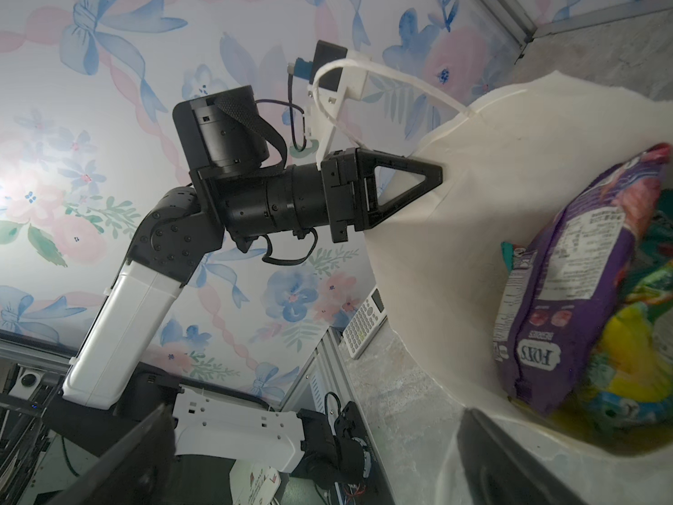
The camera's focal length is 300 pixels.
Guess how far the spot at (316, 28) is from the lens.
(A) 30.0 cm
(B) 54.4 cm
B
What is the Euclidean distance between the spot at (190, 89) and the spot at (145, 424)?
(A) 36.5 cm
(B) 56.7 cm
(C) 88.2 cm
B
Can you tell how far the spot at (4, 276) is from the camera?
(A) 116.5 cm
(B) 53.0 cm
B
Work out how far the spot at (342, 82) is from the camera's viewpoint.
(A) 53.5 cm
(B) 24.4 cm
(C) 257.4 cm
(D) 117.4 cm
B
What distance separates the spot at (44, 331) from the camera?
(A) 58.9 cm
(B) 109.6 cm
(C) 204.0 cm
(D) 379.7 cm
A
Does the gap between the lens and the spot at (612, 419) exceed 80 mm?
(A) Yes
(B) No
A
